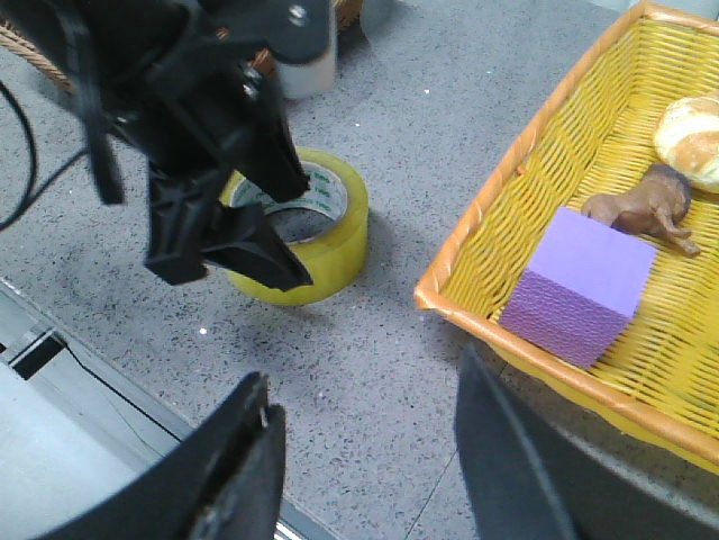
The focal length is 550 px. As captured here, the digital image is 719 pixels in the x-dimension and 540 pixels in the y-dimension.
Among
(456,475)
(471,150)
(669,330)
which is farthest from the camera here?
(471,150)

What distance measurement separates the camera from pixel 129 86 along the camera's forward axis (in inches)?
8.18

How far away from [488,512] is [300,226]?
347 millimetres

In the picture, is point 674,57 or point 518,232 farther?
point 674,57

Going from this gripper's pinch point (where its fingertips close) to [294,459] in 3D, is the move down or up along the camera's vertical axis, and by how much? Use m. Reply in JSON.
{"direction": "down", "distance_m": 0.083}

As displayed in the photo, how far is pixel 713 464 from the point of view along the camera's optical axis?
0.823 feet

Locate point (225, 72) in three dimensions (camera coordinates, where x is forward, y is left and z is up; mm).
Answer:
(228, 54, 76)

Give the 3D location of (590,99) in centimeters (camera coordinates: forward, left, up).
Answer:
(44.8, -18.9, 12.6)

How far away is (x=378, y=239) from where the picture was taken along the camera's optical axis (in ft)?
1.377

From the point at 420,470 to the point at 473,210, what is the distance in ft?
0.513

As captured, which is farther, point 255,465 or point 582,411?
point 582,411

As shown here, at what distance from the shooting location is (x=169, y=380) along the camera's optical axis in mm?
345

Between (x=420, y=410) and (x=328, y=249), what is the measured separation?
114mm

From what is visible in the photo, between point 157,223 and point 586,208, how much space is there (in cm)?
29.9

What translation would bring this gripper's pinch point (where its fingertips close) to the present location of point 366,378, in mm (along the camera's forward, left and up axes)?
(231, -4, -44)

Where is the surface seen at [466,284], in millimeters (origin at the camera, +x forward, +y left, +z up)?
(334, -67, -16)

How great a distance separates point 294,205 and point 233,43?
0.231 m

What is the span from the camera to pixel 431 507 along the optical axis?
30.1 centimetres

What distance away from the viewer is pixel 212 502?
71 millimetres

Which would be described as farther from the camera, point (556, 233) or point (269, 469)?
point (556, 233)

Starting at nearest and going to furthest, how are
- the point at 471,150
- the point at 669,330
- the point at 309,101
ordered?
the point at 669,330 < the point at 471,150 < the point at 309,101

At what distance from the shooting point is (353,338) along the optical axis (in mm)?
365

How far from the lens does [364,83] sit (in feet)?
1.786

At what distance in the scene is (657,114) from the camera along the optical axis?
0.489 metres

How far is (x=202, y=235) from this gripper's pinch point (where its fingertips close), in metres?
0.151

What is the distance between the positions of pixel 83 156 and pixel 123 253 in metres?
0.120

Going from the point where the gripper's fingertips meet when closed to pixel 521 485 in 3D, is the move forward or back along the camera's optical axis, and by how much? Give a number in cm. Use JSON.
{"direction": "back", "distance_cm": 4.2}
